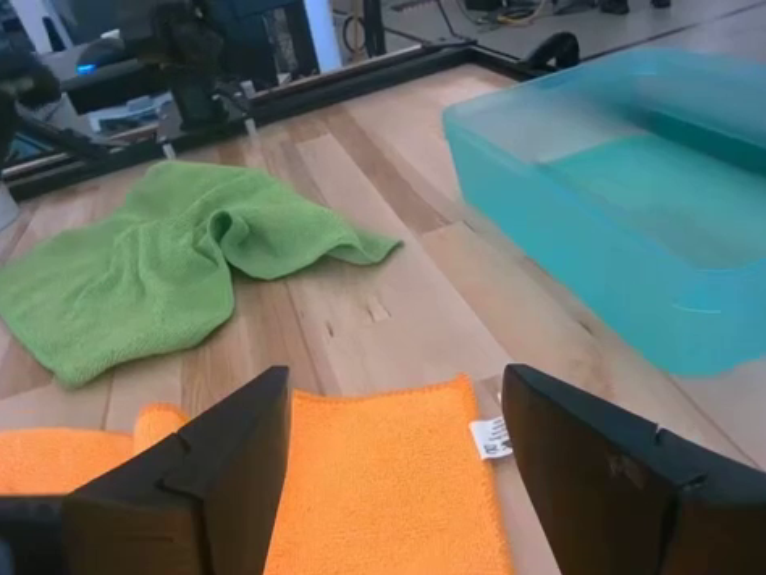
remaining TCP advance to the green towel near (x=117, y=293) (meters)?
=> About 0.290 meters.
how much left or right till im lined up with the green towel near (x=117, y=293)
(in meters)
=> Left: 0.193 meters.
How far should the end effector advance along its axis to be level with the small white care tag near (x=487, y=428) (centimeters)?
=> About 10.4 centimeters.
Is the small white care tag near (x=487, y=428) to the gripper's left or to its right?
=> Right.
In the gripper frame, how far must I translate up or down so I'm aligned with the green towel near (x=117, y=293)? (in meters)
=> Down: 0.089 meters.
